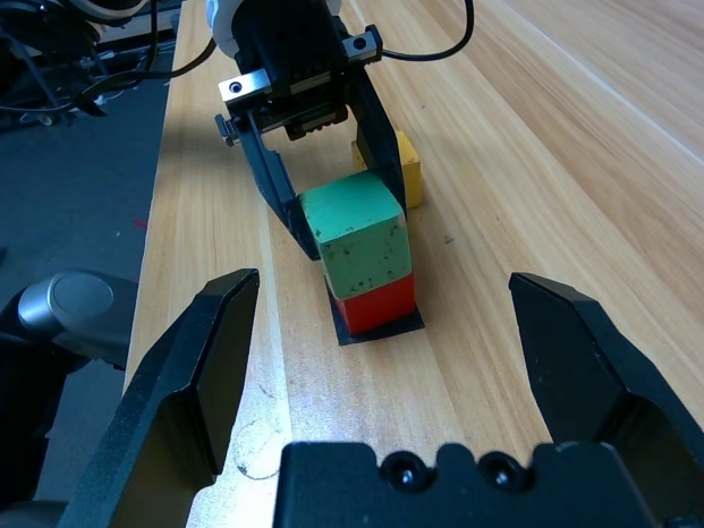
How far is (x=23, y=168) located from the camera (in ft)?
6.310

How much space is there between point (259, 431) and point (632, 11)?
0.538 meters

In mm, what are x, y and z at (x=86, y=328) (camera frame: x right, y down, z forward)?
(-253, 61, 419)

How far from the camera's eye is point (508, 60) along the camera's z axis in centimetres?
44.2

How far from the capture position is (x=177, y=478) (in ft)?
0.260

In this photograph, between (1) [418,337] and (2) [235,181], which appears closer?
(1) [418,337]

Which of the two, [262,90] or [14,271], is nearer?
[262,90]

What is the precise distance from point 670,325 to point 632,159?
0.474 feet

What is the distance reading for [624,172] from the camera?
31.0 cm

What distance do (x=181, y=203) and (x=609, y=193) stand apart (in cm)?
31.6

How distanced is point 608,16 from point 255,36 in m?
0.430

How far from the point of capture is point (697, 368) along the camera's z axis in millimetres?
211

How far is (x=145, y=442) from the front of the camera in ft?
0.224

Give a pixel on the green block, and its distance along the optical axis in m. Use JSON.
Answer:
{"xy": [354, 236], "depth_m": 0.202}

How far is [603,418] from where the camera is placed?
8.4cm

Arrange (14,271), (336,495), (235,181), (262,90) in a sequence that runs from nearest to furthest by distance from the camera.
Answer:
(336,495), (262,90), (235,181), (14,271)

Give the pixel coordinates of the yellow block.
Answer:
(405, 163)

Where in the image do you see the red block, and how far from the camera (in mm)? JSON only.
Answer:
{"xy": [376, 305], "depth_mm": 242}

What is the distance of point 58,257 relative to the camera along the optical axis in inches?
58.17

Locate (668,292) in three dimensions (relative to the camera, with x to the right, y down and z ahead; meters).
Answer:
(0.171, 0.016, 0.241)
